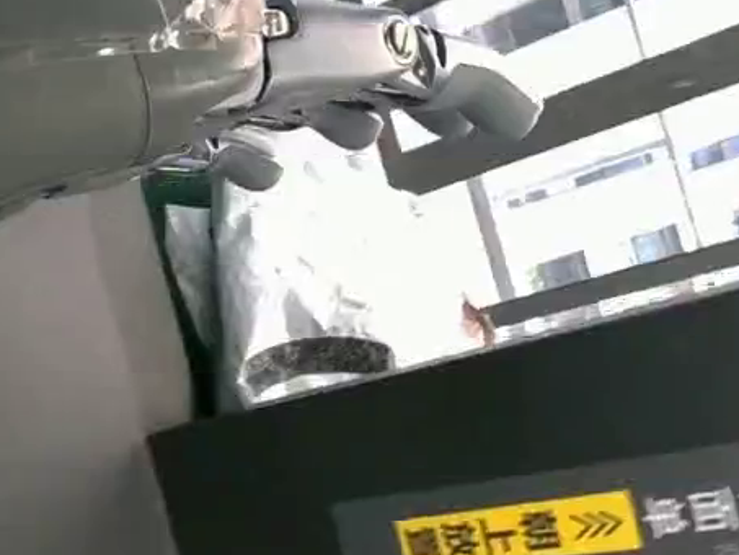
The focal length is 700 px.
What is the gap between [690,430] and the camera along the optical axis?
22.3 centimetres

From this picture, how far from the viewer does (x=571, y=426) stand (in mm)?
239

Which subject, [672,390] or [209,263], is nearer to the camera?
[672,390]

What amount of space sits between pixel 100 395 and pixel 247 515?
3.28 inches

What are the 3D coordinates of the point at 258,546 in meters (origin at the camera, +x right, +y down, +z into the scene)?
(-0.048, 0.117, 0.297)

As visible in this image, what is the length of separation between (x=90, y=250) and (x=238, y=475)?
125 millimetres

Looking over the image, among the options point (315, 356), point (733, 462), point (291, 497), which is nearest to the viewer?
point (733, 462)

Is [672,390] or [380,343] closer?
[672,390]

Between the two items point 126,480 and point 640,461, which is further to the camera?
point 126,480

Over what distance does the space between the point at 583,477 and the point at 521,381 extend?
3.9cm

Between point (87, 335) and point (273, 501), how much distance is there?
110mm

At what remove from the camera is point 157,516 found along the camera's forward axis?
31.4cm

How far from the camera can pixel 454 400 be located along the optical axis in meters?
0.257

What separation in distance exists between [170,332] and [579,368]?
0.213 meters

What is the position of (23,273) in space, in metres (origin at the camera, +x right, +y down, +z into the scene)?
(-0.142, -0.001, 0.287)

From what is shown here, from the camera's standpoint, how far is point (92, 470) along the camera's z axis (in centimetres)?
28.9

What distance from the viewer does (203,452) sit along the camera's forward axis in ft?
1.013

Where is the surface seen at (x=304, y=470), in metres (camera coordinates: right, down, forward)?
(-0.027, 0.080, 0.286)

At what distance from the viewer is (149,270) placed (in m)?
0.359

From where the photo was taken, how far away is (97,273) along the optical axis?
0.324 meters

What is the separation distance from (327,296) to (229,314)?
0.058 metres

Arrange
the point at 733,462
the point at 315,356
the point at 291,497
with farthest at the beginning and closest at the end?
the point at 315,356, the point at 291,497, the point at 733,462

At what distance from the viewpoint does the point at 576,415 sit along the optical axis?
0.782 feet
